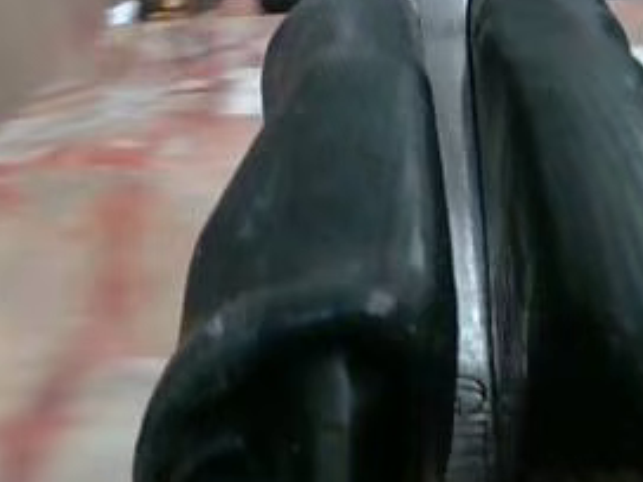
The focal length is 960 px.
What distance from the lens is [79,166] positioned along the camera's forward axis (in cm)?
56.4

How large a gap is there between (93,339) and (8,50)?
0.639 metres

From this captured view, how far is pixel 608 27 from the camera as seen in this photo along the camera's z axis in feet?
0.274

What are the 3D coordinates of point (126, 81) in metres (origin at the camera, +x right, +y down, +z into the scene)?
(-0.149, -0.121, 0.710)

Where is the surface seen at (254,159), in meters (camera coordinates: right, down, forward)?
(-0.005, -0.006, 0.073)

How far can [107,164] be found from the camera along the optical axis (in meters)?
0.566

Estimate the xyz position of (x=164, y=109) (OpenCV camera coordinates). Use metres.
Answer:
(-0.110, -0.091, 0.651)

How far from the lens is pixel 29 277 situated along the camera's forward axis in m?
0.443

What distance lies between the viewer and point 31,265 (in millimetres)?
455

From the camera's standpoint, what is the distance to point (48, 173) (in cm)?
55.6

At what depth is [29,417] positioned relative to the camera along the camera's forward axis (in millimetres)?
351

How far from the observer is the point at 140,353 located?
0.382 metres

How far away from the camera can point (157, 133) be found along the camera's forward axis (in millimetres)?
607
